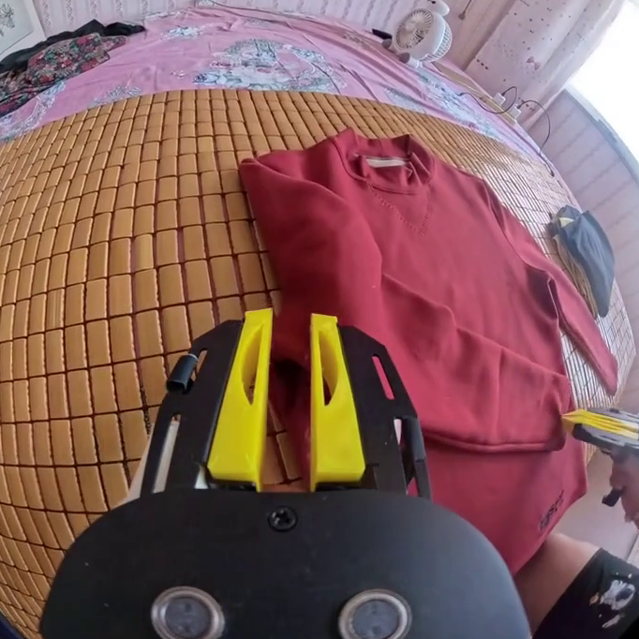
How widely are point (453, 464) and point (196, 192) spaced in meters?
0.493

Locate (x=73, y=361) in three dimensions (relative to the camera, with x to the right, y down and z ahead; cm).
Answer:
(-25.8, 4.7, 19.9)

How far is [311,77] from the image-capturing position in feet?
1.763

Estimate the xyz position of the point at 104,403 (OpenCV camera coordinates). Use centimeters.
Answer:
(-21.1, 8.6, 19.9)

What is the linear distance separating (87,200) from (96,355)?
9.20 inches

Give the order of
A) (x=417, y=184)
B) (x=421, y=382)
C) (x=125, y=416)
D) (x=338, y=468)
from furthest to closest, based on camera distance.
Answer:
(x=417, y=184) > (x=421, y=382) > (x=125, y=416) > (x=338, y=468)

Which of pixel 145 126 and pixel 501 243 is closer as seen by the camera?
pixel 145 126

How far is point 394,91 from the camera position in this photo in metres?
0.643

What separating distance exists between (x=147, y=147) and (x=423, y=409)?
0.556 metres

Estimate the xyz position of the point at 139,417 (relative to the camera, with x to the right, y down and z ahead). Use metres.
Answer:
(-0.172, 0.097, 0.207)

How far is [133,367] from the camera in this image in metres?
0.220

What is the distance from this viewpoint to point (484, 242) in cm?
44.7

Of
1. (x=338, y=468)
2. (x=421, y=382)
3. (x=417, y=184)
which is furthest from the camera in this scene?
(x=417, y=184)

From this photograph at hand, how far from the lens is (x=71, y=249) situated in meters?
0.232

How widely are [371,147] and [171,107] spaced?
40.5 cm

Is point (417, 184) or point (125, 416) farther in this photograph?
point (417, 184)

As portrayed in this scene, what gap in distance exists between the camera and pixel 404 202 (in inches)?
16.02

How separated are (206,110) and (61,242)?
1.192 ft

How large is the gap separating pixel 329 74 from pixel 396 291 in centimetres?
71.8

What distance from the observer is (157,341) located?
0.237 m

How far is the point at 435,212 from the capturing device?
42.6cm

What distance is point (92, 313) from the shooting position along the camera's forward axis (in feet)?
0.725

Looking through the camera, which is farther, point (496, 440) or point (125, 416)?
point (496, 440)
